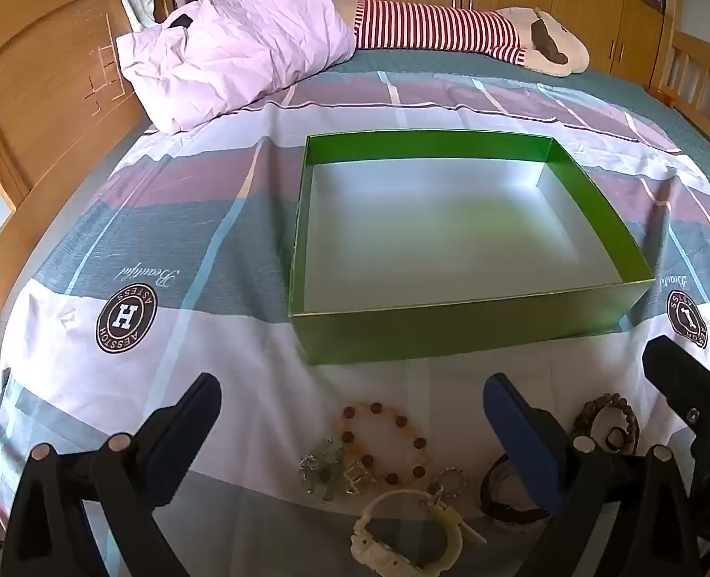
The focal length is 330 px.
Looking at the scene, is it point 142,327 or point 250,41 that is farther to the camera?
point 250,41

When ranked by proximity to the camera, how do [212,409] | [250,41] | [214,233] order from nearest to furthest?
[212,409] < [214,233] < [250,41]

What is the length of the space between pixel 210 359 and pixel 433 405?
17.1 centimetres

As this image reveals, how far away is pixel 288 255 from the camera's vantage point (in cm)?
29.2

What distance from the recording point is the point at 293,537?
0.514ft

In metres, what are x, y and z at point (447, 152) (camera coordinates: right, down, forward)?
(0.096, -0.140, 0.306)

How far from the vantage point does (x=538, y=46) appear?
2.127ft

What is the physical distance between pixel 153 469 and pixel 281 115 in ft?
1.80

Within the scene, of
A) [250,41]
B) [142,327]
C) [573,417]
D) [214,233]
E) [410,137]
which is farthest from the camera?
[250,41]

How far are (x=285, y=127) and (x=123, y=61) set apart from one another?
0.40m

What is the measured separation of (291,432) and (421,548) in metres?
0.12

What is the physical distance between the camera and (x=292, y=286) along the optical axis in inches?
7.26

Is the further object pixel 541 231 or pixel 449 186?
pixel 449 186

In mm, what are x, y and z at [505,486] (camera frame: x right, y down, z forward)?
(99, 130, 167)

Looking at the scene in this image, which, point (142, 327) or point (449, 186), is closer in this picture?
point (142, 327)

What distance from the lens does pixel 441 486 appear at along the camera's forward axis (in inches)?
6.84

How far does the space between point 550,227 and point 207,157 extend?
0.47 meters

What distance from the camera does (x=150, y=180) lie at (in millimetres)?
401

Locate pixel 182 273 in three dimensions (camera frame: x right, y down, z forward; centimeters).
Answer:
(-17.0, -1.4, 28.9)

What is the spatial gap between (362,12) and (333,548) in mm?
1103

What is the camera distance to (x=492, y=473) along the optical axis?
0.17m

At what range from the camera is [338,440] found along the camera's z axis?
0.20 metres

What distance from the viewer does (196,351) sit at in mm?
238
